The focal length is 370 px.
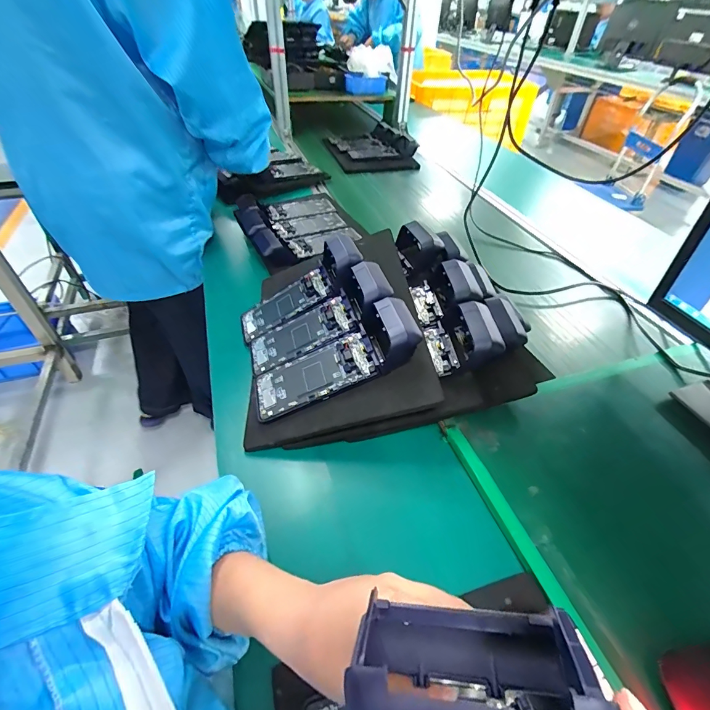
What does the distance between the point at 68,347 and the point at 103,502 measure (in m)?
1.574

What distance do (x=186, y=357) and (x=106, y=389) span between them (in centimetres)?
43.0

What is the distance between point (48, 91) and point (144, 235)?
0.218 m

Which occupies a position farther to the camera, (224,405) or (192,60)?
(224,405)

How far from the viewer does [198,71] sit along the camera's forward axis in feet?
1.725

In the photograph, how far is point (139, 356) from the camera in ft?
3.835

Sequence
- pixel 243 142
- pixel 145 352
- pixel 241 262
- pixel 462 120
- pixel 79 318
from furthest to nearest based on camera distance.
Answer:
pixel 462 120
pixel 79 318
pixel 145 352
pixel 241 262
pixel 243 142

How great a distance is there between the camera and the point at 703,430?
1.636 feet

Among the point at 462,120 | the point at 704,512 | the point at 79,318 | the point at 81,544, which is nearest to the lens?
the point at 81,544

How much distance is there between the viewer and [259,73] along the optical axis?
157.3 cm

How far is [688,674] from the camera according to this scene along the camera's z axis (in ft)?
0.956

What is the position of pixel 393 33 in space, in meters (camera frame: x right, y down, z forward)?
(0.206, -1.719, 2.002)

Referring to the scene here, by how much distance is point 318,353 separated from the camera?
1.631 feet

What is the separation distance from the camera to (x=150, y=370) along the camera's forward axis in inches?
47.42

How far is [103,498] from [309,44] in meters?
2.515

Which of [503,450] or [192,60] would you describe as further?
[192,60]

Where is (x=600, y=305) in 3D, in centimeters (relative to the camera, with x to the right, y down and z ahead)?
(46.4, -9.4, 70.7)

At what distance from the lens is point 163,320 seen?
1.081 meters

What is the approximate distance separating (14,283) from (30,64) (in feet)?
2.744

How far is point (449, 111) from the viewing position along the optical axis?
210.0cm

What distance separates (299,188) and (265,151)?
296mm

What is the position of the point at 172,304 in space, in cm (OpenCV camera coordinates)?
(-50.7, -13.9, 103.9)

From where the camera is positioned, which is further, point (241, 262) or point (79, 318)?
point (79, 318)
